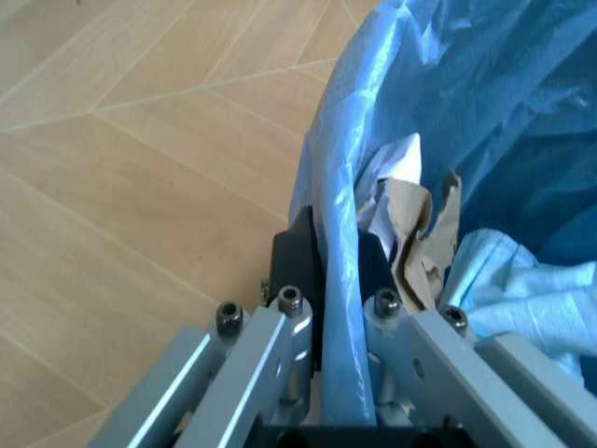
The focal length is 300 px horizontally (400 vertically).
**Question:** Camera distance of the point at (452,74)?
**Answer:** It's about 15 cm away.

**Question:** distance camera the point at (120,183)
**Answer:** That's 49 cm.

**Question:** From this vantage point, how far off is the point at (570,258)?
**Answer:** Looks like 19 cm.

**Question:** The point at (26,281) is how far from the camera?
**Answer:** The camera is 41 cm from the point at (26,281).

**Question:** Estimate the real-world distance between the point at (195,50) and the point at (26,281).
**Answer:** roughly 44 cm

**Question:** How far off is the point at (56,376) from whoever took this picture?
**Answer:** The depth is 37 cm.

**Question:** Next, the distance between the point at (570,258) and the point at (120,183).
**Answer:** approx 56 cm

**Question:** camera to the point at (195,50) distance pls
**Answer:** Roughly 65 cm.

